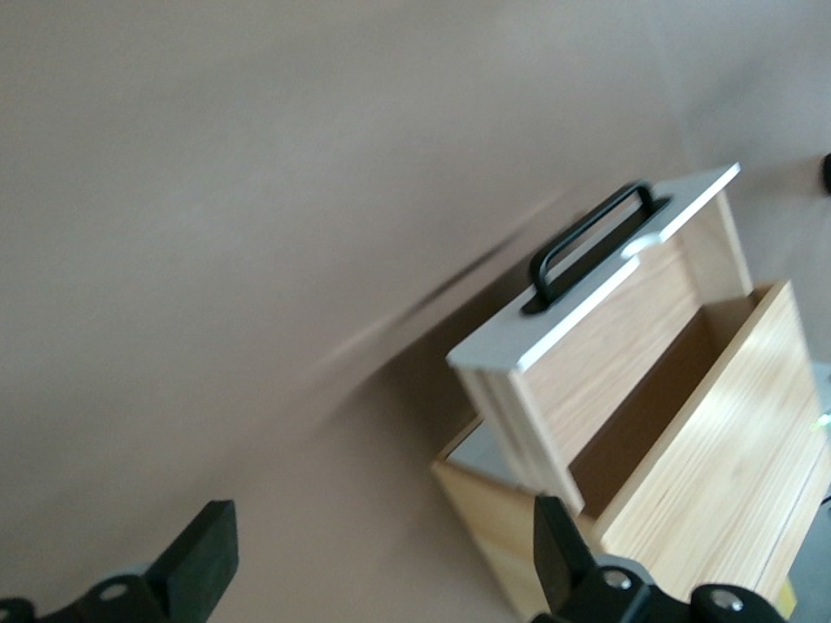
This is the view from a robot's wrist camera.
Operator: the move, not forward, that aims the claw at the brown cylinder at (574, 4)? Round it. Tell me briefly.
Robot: I can't answer that: there isn't a brown cylinder in the photo.
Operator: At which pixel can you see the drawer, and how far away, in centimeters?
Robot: (609, 338), 47 cm
